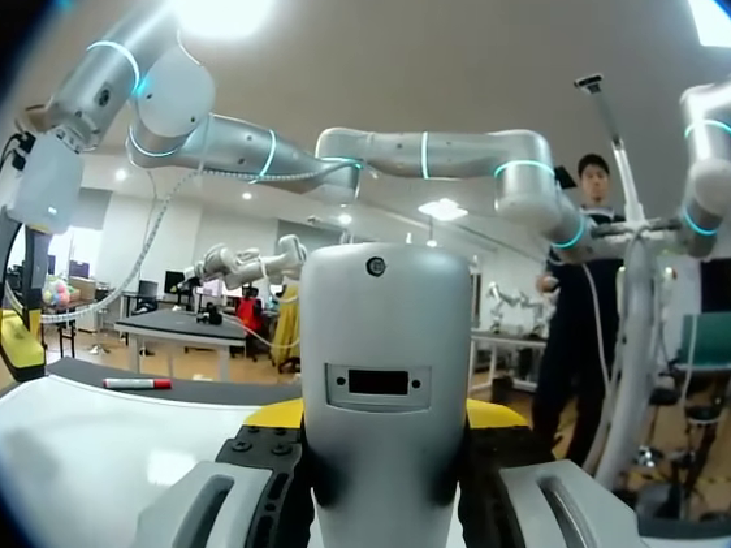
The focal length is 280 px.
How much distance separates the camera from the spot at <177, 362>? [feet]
8.9 ft
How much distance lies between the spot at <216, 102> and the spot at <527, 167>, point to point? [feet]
9.0 ft
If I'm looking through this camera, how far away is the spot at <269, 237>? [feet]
15.3 ft
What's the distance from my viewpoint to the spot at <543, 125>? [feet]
6.1 ft
